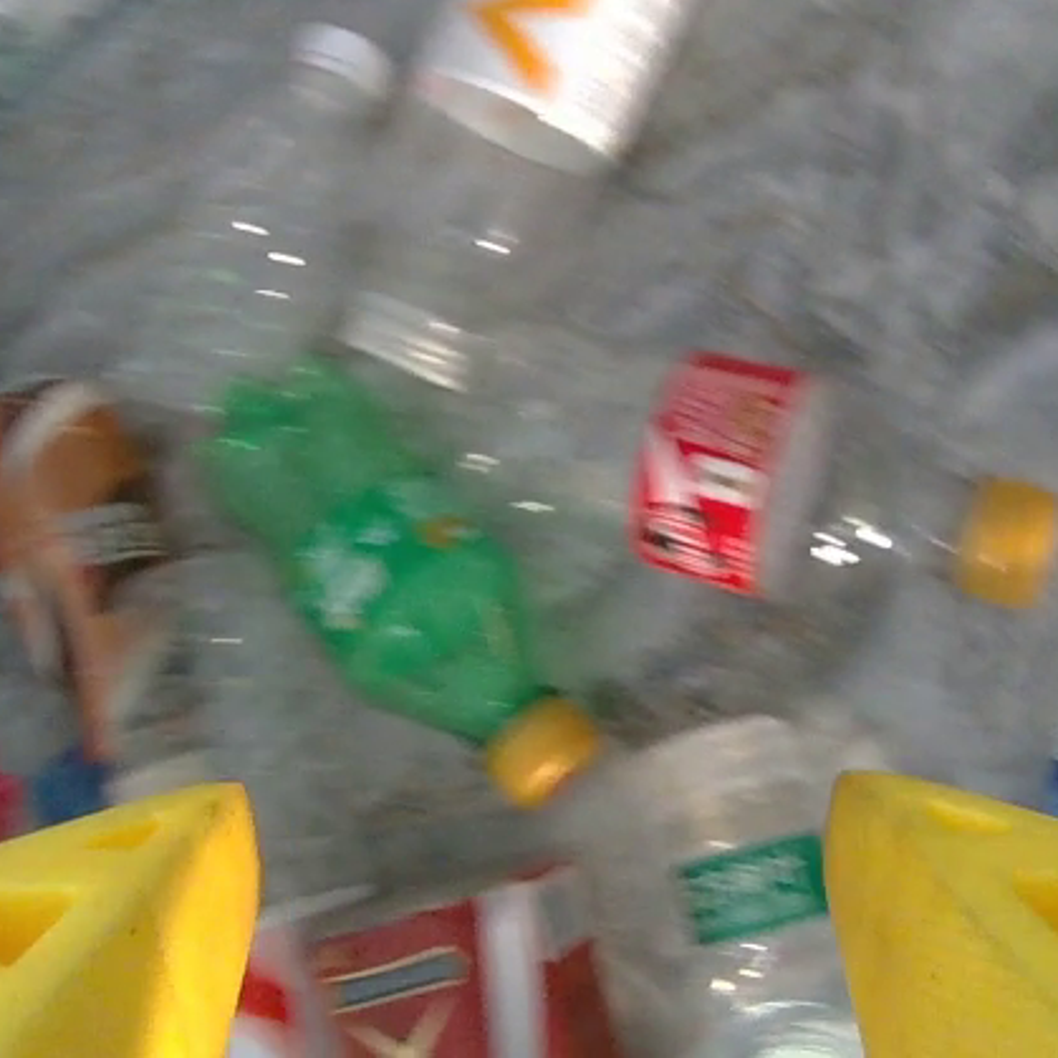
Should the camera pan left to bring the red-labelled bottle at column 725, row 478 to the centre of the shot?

no

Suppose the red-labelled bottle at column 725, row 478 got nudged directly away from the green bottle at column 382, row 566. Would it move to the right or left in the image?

right

